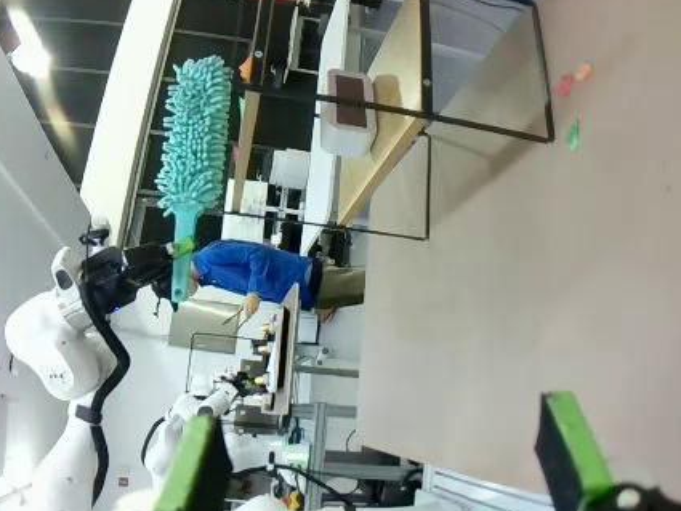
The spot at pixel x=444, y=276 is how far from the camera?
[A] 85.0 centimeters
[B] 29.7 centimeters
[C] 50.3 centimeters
A

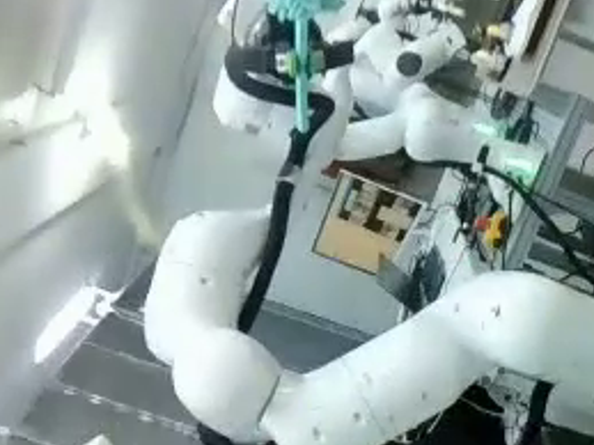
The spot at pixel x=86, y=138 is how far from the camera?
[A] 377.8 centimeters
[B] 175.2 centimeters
A

